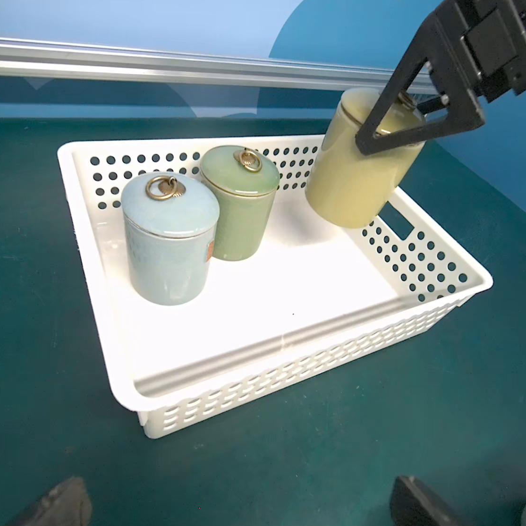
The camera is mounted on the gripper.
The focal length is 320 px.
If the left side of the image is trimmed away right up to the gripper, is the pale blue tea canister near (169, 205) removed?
yes
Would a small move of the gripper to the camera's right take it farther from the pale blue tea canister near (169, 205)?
yes
